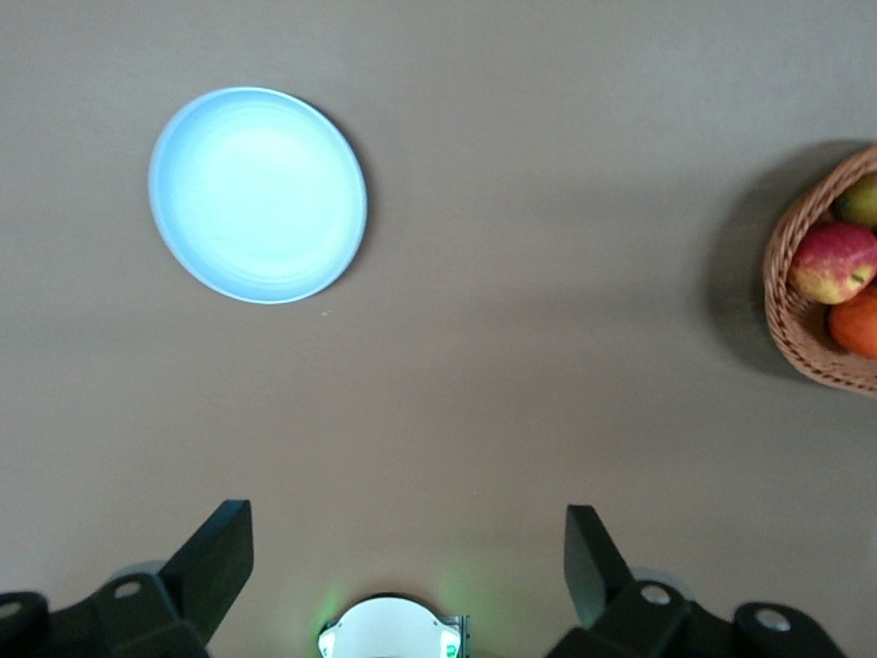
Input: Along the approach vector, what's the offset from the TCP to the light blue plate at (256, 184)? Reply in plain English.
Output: Counting only the direction the gripper points, the light blue plate at (256, 184) is ahead of the jaw tips by 363 millimeters.
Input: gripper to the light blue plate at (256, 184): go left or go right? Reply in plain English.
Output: To grasp the light blue plate at (256, 184), the jaws have to slide left.
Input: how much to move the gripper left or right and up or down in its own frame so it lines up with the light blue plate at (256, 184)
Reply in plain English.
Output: To center the light blue plate at (256, 184) on the tool axis, the gripper moves 170 millimeters to the left and 176 millimeters up.
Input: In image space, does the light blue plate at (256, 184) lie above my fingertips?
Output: Yes.
